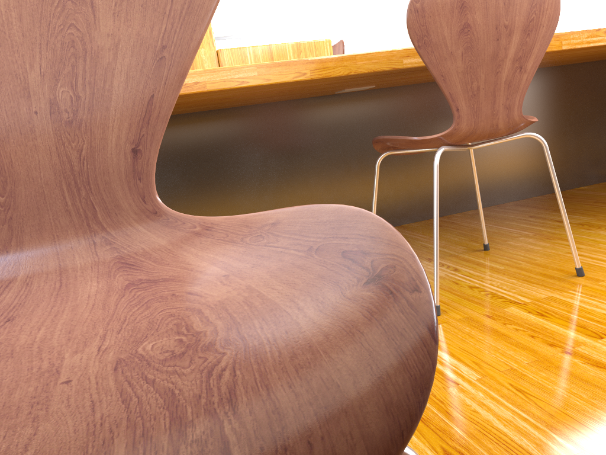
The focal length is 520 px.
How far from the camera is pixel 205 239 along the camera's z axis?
39cm

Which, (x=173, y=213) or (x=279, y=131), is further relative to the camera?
(x=279, y=131)

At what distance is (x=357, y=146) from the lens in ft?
6.77

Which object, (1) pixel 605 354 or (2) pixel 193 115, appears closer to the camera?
(1) pixel 605 354

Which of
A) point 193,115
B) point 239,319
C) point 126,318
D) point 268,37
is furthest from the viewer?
point 268,37

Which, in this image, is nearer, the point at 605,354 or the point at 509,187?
the point at 605,354

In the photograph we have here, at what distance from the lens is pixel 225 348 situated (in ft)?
0.68

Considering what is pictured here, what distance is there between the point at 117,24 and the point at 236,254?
0.66 feet

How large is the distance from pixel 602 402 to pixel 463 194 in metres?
1.55

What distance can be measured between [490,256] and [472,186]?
0.76m

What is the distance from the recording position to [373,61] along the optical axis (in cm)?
127

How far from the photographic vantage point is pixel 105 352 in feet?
0.76

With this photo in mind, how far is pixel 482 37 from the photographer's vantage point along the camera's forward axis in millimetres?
1120

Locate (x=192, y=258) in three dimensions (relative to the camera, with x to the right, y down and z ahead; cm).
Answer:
(-8, 2, 37)

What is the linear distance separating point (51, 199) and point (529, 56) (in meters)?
1.12

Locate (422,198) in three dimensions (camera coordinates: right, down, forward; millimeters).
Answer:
(496, -122, 2185)

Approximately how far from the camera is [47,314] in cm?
31

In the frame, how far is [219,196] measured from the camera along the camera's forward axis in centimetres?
192

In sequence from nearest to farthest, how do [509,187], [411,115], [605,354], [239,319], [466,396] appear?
[239,319] < [466,396] < [605,354] < [411,115] < [509,187]

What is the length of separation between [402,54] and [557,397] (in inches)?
33.6

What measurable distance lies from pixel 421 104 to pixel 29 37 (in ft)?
6.24

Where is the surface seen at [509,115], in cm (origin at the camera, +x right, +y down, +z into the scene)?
(48, -26, 121)

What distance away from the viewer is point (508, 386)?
846 millimetres
